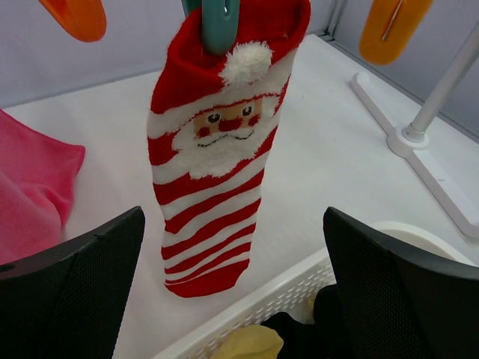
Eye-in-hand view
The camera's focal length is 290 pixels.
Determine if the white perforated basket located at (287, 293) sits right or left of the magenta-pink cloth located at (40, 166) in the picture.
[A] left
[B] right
[B]
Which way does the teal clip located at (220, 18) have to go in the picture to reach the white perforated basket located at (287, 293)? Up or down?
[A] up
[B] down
[B]
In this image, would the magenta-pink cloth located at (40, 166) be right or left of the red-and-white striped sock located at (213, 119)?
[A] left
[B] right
[A]
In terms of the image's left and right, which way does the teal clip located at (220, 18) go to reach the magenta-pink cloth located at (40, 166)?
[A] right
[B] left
[B]
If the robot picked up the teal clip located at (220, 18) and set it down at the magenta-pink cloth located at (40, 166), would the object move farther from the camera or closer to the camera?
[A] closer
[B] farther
[B]
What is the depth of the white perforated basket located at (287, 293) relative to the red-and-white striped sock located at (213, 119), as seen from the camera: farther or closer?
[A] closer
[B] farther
[B]
